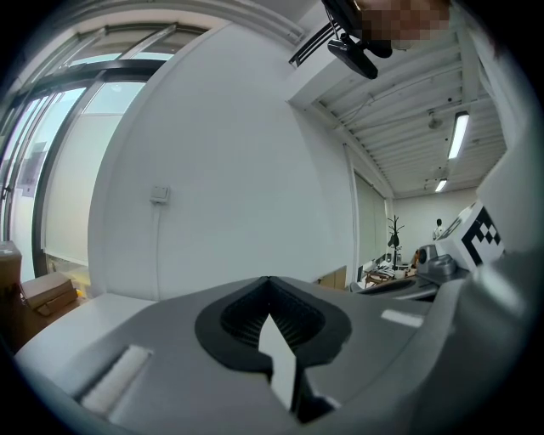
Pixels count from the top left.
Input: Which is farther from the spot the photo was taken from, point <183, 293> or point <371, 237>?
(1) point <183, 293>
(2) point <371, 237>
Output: 2
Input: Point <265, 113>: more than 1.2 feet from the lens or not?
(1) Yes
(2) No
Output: 1
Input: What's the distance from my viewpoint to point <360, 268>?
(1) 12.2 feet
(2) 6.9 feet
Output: 2
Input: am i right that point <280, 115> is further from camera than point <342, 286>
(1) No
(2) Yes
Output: 1
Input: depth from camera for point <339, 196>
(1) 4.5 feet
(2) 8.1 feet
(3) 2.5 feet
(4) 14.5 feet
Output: 1
